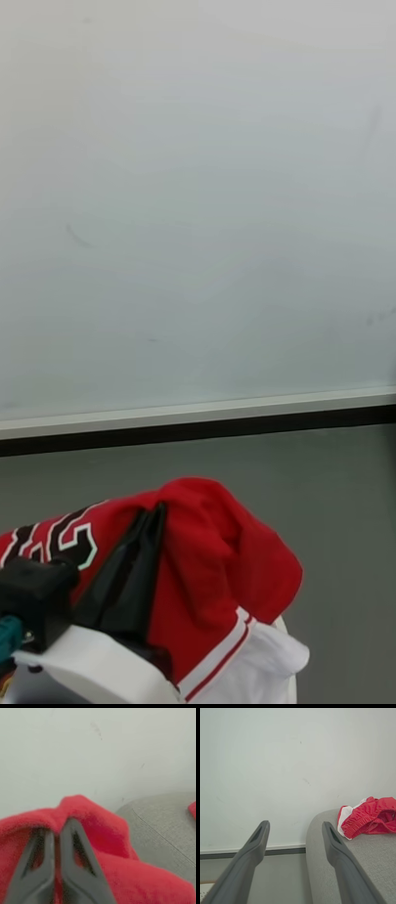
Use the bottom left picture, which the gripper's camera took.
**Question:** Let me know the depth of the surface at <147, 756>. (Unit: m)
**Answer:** 0.794

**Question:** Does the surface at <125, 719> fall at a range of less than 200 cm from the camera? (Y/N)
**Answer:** Y.

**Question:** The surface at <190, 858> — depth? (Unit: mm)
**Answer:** 531

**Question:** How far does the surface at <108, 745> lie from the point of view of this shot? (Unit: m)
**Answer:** 0.713

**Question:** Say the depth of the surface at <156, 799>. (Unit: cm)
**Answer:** 67.0

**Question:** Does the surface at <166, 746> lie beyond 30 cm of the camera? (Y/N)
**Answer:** Y.

